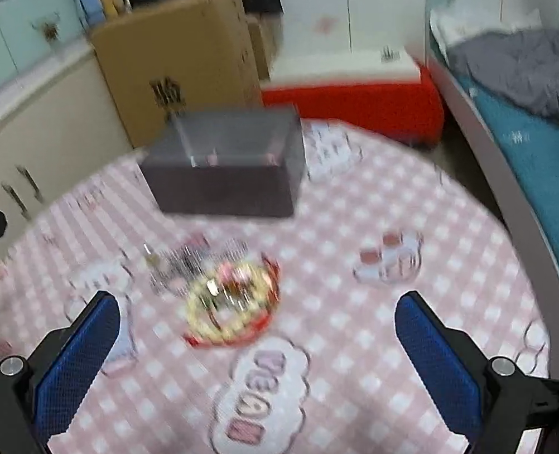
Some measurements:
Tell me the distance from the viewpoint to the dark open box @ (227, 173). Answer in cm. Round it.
Close to 29 cm.
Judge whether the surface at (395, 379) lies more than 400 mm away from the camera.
nope
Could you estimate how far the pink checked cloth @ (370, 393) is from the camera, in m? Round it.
0.20 m, roughly.
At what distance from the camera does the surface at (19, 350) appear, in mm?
Somewhere near 246 mm.
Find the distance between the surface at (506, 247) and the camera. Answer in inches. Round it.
Somewhere near 10 in.
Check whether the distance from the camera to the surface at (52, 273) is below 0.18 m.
nope
